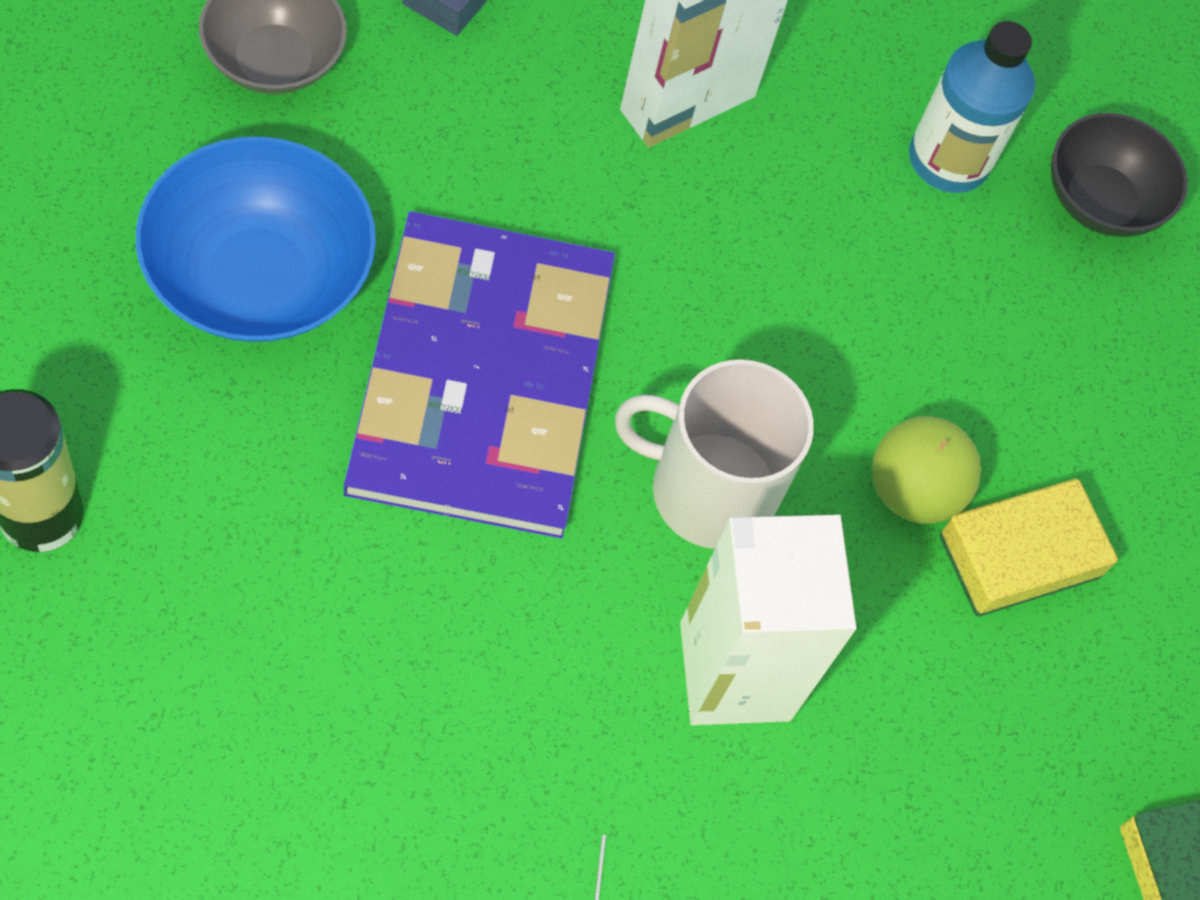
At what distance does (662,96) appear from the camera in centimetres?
138.7

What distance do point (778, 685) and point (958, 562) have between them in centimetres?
19.2

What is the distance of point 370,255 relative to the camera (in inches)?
52.03

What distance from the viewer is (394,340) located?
133.2 cm

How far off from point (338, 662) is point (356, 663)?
1.1 centimetres

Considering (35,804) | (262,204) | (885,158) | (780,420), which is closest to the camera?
(35,804)

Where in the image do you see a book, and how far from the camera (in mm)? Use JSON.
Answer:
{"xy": [481, 376], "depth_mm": 1329}

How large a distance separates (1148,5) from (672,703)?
713 millimetres

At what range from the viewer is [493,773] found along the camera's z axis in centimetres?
123.1

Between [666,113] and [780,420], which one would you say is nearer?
[780,420]

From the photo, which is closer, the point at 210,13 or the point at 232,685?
the point at 232,685

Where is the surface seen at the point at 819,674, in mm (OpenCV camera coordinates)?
(132, 135, 1184)

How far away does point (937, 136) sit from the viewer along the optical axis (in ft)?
4.658

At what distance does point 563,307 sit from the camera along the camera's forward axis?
1360 mm

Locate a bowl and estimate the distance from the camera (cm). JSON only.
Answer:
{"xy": [273, 41], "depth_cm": 143.9}

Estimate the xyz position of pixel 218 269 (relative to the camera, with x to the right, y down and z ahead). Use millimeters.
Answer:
(-263, -124, 1353)

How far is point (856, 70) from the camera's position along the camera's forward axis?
1.500 metres

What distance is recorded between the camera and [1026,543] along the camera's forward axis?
130.9cm

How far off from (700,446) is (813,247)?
18.9 cm
